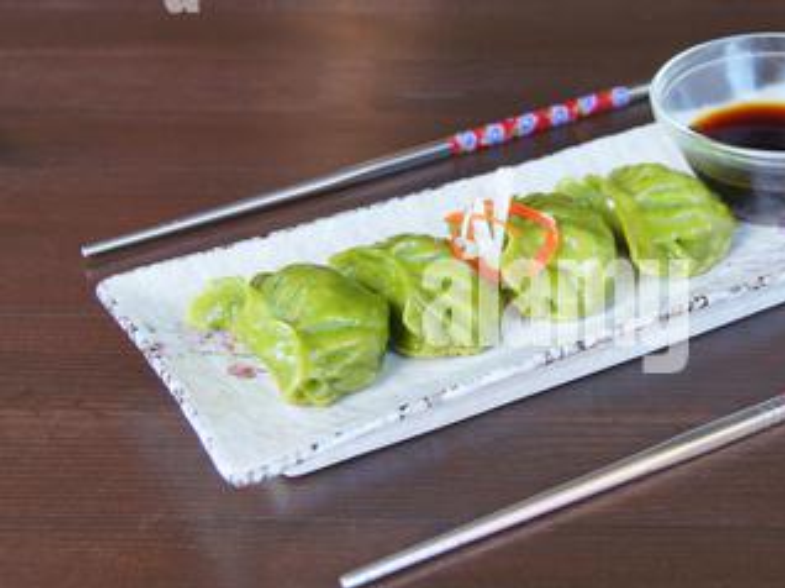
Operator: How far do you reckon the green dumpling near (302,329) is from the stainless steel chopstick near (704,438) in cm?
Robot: 11.2
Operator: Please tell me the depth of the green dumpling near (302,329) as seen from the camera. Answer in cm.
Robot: 52.6
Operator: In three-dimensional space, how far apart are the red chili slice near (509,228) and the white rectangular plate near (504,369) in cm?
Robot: 4.8
